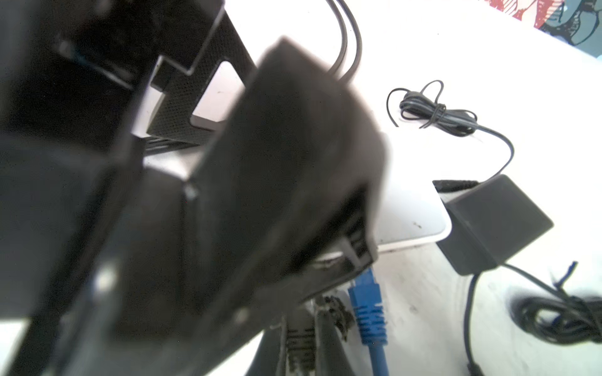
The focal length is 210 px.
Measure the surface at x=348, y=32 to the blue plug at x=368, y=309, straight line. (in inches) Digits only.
10.0
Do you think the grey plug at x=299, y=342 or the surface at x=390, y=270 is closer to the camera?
grey plug at x=299, y=342
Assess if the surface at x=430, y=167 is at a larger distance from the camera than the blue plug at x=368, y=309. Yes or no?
Yes
